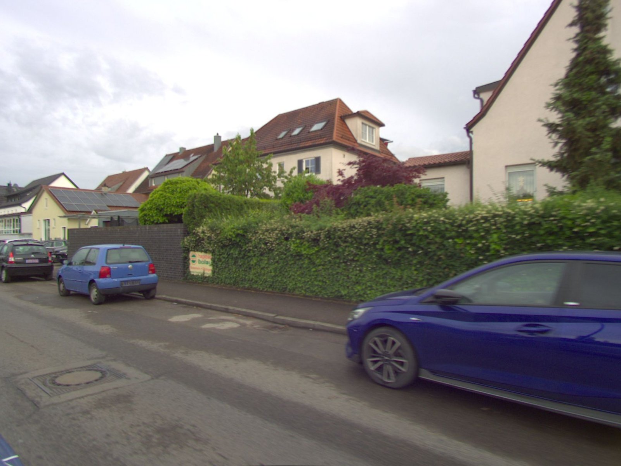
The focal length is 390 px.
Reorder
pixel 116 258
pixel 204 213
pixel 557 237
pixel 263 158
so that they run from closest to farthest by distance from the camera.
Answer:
pixel 557 237
pixel 116 258
pixel 204 213
pixel 263 158

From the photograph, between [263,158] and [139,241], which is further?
[263,158]

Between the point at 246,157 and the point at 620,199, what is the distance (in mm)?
20446

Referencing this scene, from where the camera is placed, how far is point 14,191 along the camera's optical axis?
245ft

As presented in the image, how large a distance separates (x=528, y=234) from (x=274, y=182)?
58.0 ft

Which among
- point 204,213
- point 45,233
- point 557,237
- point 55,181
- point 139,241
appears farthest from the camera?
point 55,181

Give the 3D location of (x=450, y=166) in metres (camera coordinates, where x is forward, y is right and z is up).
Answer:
(15.92, 5.58, 2.58)

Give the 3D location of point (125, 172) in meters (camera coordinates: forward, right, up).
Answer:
(61.19, -30.20, 9.61)

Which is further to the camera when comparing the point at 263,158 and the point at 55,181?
the point at 55,181

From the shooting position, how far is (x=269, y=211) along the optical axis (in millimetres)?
13106

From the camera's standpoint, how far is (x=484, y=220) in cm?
697

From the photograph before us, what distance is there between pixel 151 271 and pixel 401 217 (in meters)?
6.47

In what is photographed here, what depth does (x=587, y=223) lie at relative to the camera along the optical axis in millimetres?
6082

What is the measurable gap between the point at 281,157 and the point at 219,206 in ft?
52.0

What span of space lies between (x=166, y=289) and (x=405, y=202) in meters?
7.43

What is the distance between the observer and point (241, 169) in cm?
2150

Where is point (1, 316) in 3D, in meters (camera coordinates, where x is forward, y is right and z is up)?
(7.83, -6.57, -1.72)

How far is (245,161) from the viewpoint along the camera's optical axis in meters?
22.5

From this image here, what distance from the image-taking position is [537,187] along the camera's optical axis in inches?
544

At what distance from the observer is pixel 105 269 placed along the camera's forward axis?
9187mm

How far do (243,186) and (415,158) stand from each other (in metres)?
9.88

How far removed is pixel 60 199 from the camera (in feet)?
115

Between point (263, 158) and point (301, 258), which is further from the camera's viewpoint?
point (263, 158)
